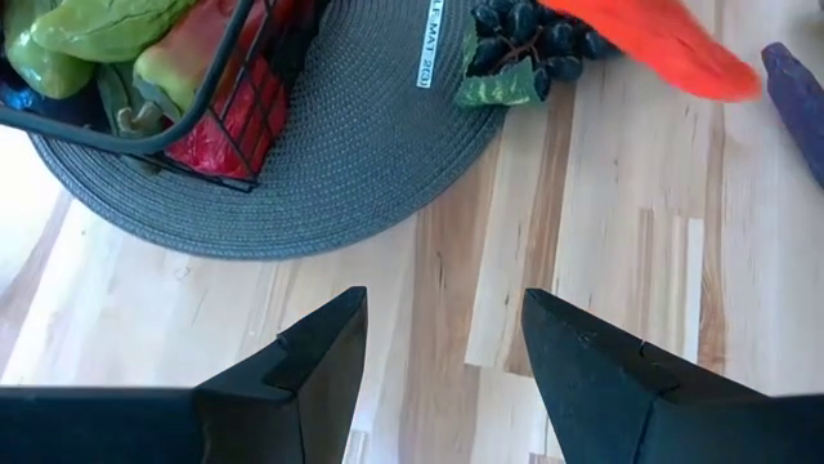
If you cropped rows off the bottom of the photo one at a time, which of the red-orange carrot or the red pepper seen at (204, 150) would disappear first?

The red pepper

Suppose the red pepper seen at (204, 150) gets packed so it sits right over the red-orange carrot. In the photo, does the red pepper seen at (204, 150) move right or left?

Right

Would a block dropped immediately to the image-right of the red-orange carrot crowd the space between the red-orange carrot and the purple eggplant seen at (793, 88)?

Yes

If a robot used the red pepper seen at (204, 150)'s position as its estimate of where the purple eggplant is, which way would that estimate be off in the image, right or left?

Left

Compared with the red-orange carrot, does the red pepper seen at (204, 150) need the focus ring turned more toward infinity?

Yes

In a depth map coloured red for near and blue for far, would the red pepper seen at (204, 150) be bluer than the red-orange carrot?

Yes

